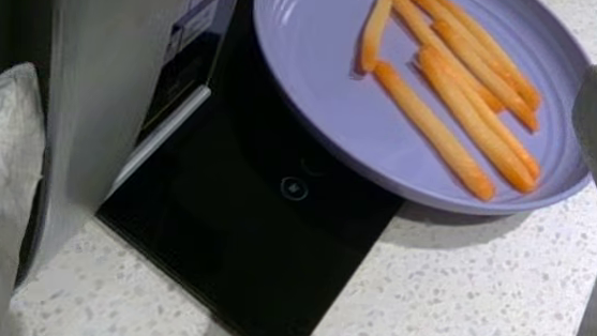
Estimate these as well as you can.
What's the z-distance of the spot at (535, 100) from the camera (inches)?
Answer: around 15.2 in
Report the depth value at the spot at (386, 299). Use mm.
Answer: around 301 mm
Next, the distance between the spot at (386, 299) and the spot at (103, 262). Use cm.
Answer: around 11.9 cm
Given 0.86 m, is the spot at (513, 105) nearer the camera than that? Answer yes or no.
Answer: yes
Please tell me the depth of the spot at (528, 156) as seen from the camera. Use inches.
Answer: around 13.8 in
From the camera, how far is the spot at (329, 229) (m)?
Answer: around 0.306 m
